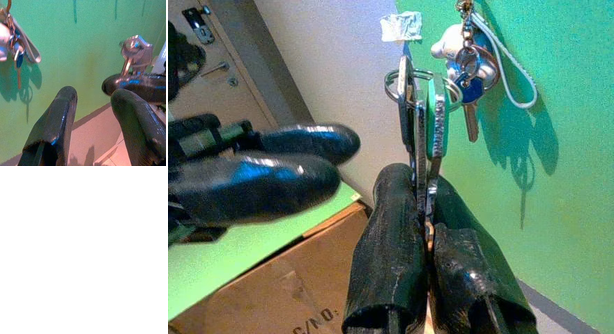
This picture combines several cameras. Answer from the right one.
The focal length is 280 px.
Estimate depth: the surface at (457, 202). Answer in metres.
0.074 m.

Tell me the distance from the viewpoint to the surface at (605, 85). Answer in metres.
0.137 m.

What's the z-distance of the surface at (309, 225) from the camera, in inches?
29.6 in.

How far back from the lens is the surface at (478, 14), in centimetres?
15.8 cm.

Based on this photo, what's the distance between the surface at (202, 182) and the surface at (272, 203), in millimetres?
28 mm.

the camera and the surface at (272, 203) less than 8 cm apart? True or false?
False.

